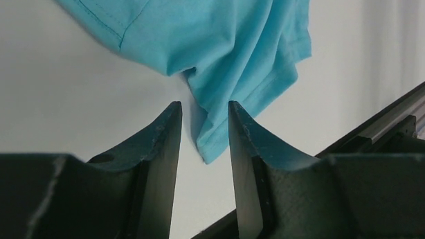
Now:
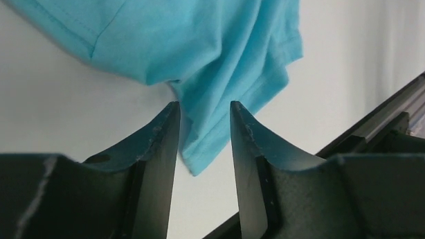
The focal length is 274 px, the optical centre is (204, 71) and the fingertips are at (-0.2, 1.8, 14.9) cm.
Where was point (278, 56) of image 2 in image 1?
[288, 54]
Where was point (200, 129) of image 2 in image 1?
[215, 119]
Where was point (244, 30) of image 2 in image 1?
[256, 28]
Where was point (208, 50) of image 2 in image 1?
[223, 44]
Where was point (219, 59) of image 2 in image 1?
[232, 54]
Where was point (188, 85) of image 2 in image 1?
[204, 77]
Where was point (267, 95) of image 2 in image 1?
[277, 90]
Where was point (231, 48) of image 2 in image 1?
[244, 44]
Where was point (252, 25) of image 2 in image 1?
[264, 23]
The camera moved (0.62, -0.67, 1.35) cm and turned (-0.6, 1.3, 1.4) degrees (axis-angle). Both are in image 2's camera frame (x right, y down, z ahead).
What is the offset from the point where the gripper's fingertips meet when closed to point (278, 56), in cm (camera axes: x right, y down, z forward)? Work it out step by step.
Match in image 1: (288, 54)
Lens distortion: small
Without the rotation = (288, 54) rotated by (0.6, -1.3, -1.4) degrees = (281, 49)
Shift in y = 49 - 56 = -7 px, too small to triangulate
Depth: about 21.5 cm
Right of the camera = (x - centre x) * depth / focal length = (278 - 204) * 21.5 / 274 = 5.8 cm
Down from the camera = (y - centre y) * depth / focal length = (56 - 71) * 21.5 / 274 = -1.2 cm
From the fingertips = (right, down, depth) - fingertips = (5.8, -1.2, 21.5) - (-0.2, 1.8, 14.9) = (6.0, -3.0, 6.6) cm
Would closing now pinch that exact spot? no
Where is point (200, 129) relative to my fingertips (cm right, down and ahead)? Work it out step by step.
Match in image 1: (215, 119)
Lens distortion: small
Without the rotation = (215, 119) rotated by (0.6, -1.3, -1.4) degrees = (210, 116)
Shift in y = 116 - 129 = -13 px
Pixels from centre = 116 - 71 = 45 px
Depth = (focal length * move down - pixels from centre * move ahead) / shift = (274 * (-0.67) - 45 * 1.35) / (-13) = (-183.58 - 60.75) / (-13) = -244.33 / (-13) = 18.8 cm
Right of the camera = (x - centre x) * depth / focal length = (200 - 204) * 18.8 / 274 = -0.3 cm
Down from the camera = (y - centre y) * depth / focal length = (129 - 71) * 18.8 / 274 = 4.0 cm
From the fingertips = (right, down, depth) - fingertips = (-0.3, 4.0, 18.8) - (-0.2, 1.8, 14.9) = (-0.1, 2.2, 3.9) cm
Would closing now pinch that exact spot? no
